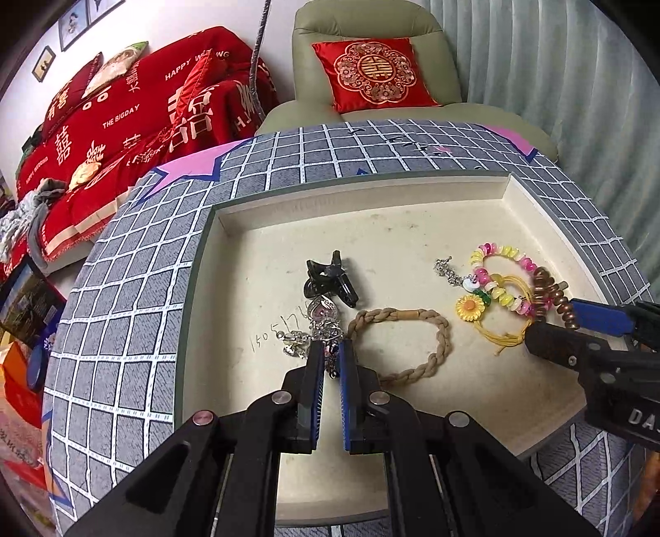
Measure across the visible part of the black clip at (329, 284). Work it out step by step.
Actual size ≈ 3.0 cm
Opposite edges: (303, 293), (348, 278)
Size in pixels = √((348 − 303)² + (293 − 278)²) = 47 px
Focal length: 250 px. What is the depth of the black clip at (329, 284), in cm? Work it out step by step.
Depth = focal length × actual size ÷ size in pixels = 250 × 3.0 ÷ 47 = 16.0 cm
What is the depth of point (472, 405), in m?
0.11
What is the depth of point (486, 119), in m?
0.63
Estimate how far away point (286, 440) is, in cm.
6.6
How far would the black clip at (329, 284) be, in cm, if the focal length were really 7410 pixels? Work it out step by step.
Depth = focal length × actual size ÷ size in pixels = 7410 × 3.0 ÷ 47 = 473.0 cm
